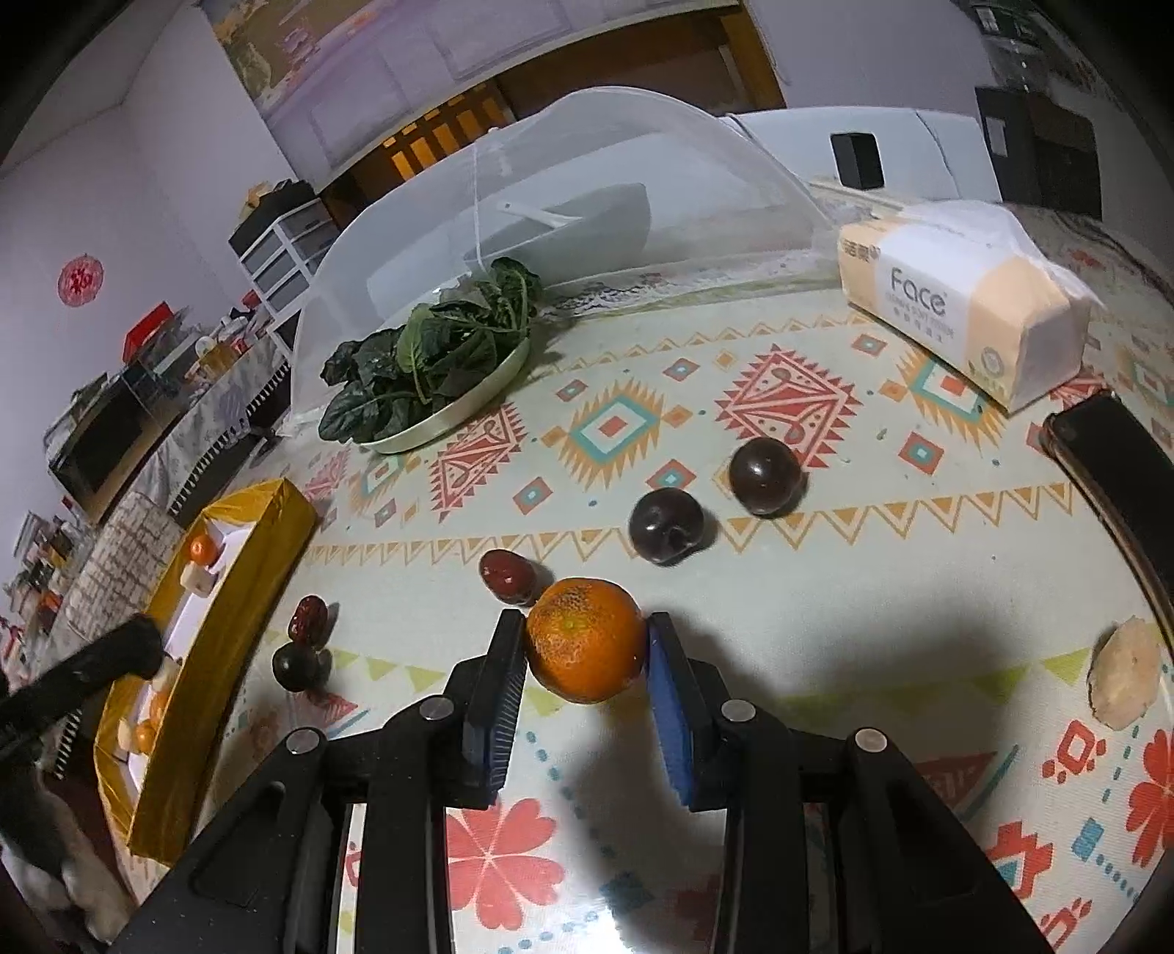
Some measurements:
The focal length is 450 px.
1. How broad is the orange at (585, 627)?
0.030 m
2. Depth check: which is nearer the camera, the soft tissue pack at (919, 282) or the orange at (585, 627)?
the orange
